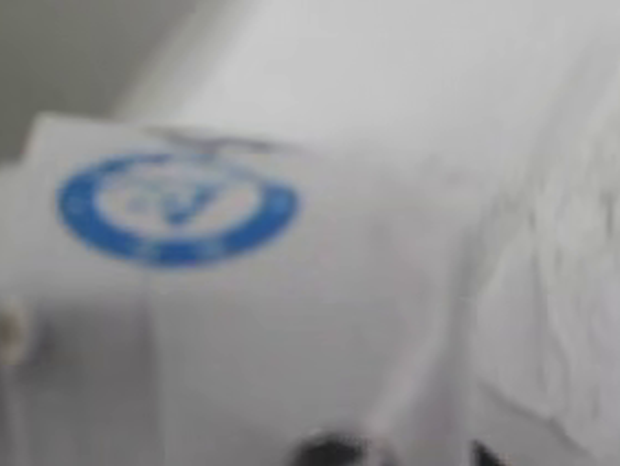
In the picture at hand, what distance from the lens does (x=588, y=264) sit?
25.3 cm

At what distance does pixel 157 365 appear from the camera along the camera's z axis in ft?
0.19

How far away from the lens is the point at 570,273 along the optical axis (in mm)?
251

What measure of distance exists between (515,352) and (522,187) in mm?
41

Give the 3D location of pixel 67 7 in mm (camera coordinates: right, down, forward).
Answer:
(-60, -56, 264)

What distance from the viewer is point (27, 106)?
26.8 cm

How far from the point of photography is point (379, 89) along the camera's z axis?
10.53 inches

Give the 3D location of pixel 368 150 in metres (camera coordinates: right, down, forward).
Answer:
(0.014, -0.020, 0.269)

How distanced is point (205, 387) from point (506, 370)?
208mm

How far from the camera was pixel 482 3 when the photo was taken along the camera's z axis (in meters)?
0.26

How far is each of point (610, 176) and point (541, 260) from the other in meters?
0.02

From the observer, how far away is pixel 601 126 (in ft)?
0.83

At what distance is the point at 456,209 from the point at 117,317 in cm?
21.5

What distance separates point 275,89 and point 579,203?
0.08 meters

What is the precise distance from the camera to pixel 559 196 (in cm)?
26.0

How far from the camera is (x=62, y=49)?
0.27 metres

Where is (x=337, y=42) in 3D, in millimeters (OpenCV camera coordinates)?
(7, -47, 266)
